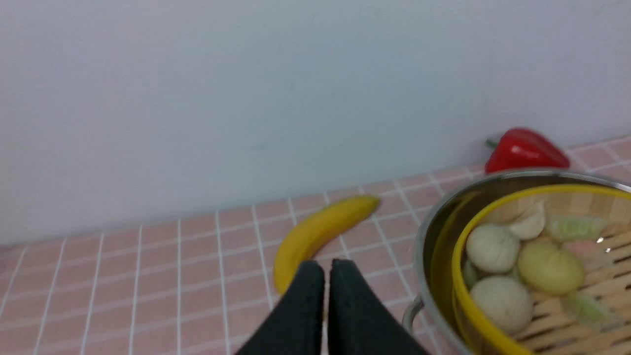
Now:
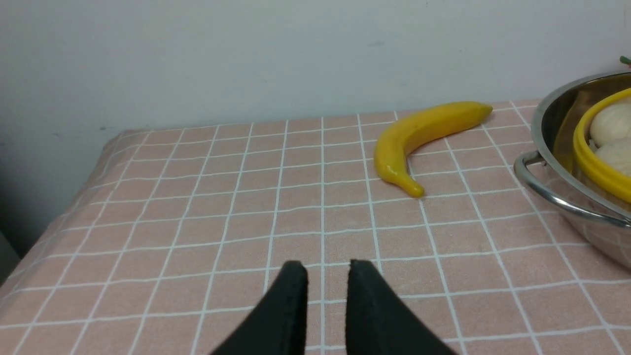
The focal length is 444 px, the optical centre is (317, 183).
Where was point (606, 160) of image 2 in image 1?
[480, 303]
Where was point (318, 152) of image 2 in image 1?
[217, 263]
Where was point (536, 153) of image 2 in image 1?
[419, 297]
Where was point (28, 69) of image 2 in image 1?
out of view
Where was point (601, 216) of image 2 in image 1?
out of view
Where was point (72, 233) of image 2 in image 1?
out of view
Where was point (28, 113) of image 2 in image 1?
out of view
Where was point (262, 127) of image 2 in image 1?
[152, 230]
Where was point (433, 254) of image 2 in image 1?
out of view
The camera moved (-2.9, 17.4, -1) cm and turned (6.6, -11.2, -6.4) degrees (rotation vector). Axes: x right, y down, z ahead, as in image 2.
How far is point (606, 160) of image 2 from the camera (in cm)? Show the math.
Same point in image 1: (480, 303)
Lens distortion: small
With the camera's turn undone = (480, 303) rotated by (-6.6, 11.2, 6.4) degrees = (577, 401)
Disparity in y = 401 - 160 = 241 px
Pixels from centre = 401 - 183 = 218 px
Depth = (focal length · move down - pixels from centre · move ahead) / disparity = (444 · 17.4 - 218 · (-1)) / 241 = (7725.6 - (-218)) / 241 = 7943.6 / 241 = 33.0 cm
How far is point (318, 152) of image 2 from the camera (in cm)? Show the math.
Same point in image 1: (217, 263)
Lens distortion: small
With the camera's turn undone = (217, 263) rotated by (-6.6, 11.2, 6.4) degrees = (293, 307)
Disparity in y = 307 - 152 = 155 px
Pixels from centre = 307 - 183 = 124 px
Depth = (focal length · move down - pixels from centre · move ahead) / disparity = (444 · 17.4 - 124 · (-1)) / 155 = (7725.6 - (-124)) / 155 = 7849.6 / 155 = 50.6 cm
